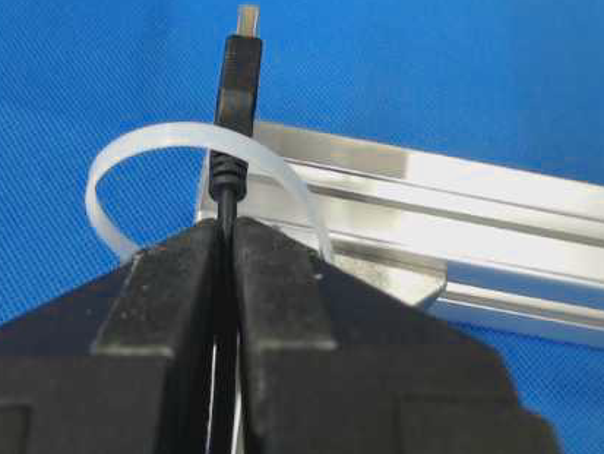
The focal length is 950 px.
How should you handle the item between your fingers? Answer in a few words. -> Gently, without bending its metal tip.
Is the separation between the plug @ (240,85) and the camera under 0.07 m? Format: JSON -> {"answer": false}
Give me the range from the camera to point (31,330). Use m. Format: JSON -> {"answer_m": 0.101}
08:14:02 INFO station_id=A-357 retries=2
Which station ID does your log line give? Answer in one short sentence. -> The station ID in the log is A-357.
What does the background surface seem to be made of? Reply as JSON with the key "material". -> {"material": "woven fabric"}
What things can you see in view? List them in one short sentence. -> I can see a black cable with a small plug, a translucent white loop, a silver metal rail, a blue surface and my black gripper fingers.
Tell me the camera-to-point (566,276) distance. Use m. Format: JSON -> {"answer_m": 0.223}
